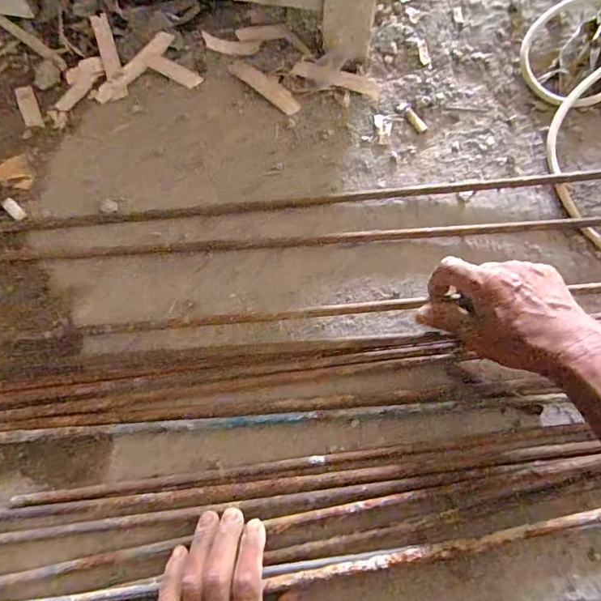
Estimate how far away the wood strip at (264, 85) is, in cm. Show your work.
Endpoints: (234, 62), (299, 111)
Actual span ~ 9.3 cm
Span in pixels = sqrt((299 - 234)**2 + (111 - 62)**2) = 81 px
Focal length ~ 470 px
Depth = focal length * actual span / span in pixels = 470 * 9.3 / 81 = 54.0 cm
